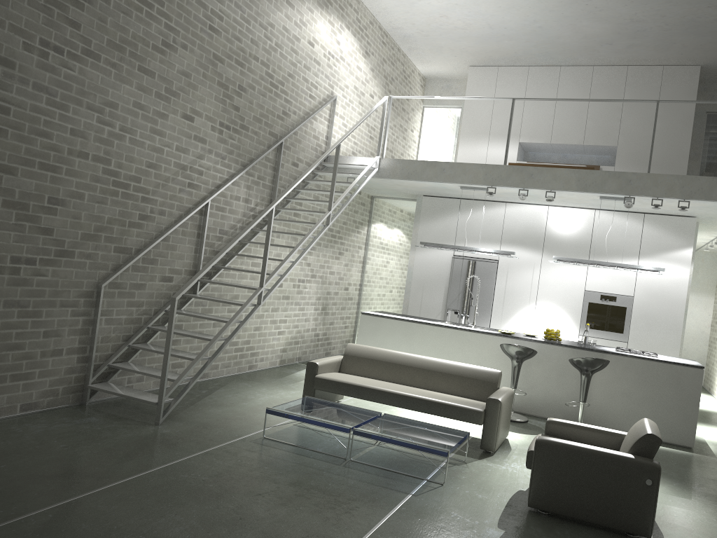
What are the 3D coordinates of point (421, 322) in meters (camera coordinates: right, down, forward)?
(0.88, 0.74, 8.62)

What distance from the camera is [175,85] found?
21.1ft

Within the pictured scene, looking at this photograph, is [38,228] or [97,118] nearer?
[38,228]

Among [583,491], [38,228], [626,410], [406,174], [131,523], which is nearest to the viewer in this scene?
[131,523]

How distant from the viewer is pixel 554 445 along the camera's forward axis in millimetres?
4450

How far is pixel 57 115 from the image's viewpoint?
5162 mm

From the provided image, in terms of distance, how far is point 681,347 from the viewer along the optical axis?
966 cm

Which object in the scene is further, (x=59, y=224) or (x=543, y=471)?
(x=59, y=224)

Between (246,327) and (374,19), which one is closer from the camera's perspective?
(246,327)

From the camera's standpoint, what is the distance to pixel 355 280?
453 inches

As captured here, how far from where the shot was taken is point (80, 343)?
568 centimetres

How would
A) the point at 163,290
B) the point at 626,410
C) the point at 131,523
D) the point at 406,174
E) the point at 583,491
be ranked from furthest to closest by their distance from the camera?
the point at 406,174 > the point at 626,410 > the point at 163,290 > the point at 583,491 > the point at 131,523

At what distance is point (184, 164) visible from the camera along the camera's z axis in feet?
22.0

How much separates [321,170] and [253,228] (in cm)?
207

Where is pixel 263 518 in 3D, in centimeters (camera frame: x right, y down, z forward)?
(-58, 152, 378)

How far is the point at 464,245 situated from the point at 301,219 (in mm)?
2862

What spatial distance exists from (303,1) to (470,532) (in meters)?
7.24

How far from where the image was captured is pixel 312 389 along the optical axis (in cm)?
662

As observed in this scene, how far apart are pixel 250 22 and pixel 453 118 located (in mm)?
7029

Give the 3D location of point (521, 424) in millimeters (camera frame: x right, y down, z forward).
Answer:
(1949, 1857, 7434)

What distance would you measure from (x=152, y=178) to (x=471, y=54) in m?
7.85

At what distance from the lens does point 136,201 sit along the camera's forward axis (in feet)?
20.1

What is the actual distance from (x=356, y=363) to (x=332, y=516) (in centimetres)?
320
